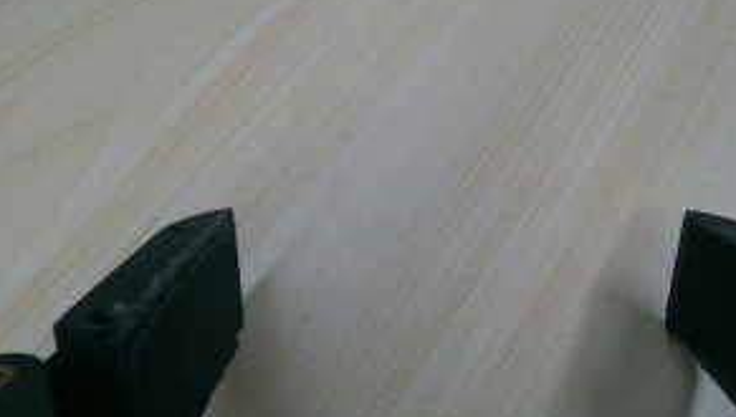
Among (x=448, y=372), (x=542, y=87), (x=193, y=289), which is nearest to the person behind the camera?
(x=193, y=289)

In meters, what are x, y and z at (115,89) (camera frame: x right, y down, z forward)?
(-0.059, -0.028, 0.133)

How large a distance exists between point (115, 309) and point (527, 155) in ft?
0.286

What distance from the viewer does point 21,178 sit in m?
0.123

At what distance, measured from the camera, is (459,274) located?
107 mm

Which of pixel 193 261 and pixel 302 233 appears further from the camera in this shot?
pixel 302 233

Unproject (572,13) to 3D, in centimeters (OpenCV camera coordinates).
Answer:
(5.3, -5.1, 13.8)

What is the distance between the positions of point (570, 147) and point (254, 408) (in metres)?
0.084

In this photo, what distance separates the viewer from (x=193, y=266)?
75mm

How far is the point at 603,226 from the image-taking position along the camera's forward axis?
0.110 m

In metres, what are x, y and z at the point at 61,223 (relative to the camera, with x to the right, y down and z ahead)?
(-0.063, 0.003, 0.117)

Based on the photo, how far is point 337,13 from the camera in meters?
0.141

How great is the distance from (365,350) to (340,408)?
0.011m

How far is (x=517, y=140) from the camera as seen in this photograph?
4.76 inches

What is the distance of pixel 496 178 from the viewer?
11.7 cm

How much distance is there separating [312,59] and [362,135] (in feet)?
0.085

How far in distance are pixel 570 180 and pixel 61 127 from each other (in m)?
0.114

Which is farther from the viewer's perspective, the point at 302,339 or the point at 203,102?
the point at 203,102

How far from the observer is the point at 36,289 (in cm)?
11.1

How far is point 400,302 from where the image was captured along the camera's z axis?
0.345 ft

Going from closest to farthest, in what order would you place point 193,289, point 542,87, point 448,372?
point 193,289
point 448,372
point 542,87

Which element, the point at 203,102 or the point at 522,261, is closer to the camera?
the point at 522,261

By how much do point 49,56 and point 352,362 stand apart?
0.351ft
